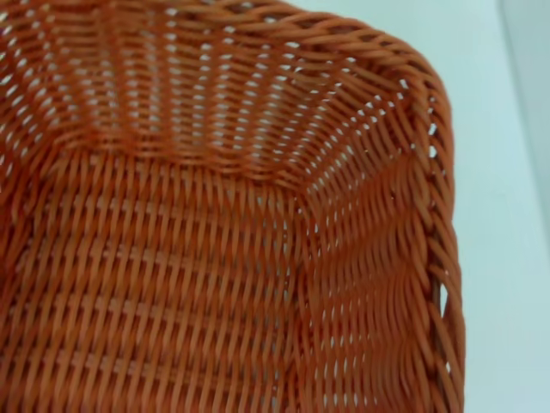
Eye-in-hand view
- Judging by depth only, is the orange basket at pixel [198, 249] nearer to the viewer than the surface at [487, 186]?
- yes
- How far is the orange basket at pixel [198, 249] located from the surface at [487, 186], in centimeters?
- Straight line: 20.7 cm.
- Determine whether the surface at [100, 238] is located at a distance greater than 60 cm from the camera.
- no
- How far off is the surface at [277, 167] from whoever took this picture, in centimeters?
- About 30.0 cm.
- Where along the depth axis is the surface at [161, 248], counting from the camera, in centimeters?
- Close to 28.0 cm.
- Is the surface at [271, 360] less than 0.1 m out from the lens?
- no
